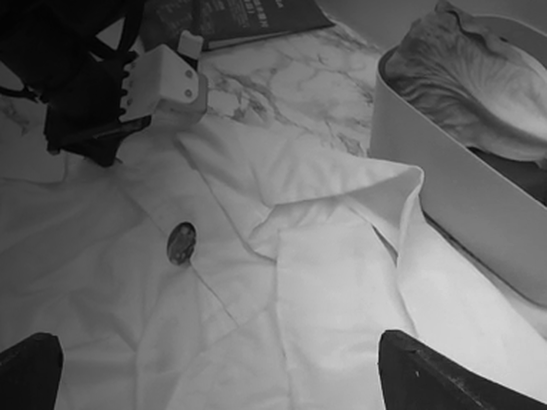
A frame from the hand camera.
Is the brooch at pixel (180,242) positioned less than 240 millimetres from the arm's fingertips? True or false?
false
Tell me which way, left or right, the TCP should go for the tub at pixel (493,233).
right
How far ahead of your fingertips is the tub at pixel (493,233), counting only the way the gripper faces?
273 millimetres
